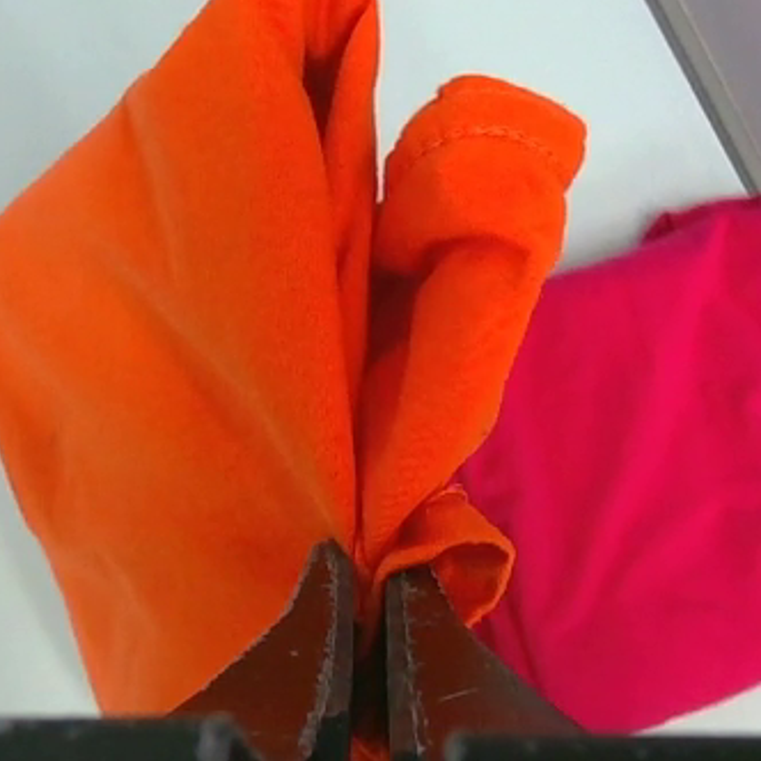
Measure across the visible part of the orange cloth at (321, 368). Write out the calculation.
Real size ≈ 8.9 cm
Endpoints: (186, 30), (400, 566)
Apparent size = √((400 - 186)² + (566 - 30)²) = 577 px
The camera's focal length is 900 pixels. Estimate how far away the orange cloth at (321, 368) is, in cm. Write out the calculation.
Distance = focal length × real size / apparent size = 900 × 8.9 / 577 = 13.9 cm
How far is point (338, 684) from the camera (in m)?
0.088
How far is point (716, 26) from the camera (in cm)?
45.7
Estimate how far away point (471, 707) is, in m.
0.081
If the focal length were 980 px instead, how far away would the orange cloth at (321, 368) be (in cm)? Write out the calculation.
Distance = focal length × real size / apparent size = 980 × 8.9 / 577 = 15.1 cm
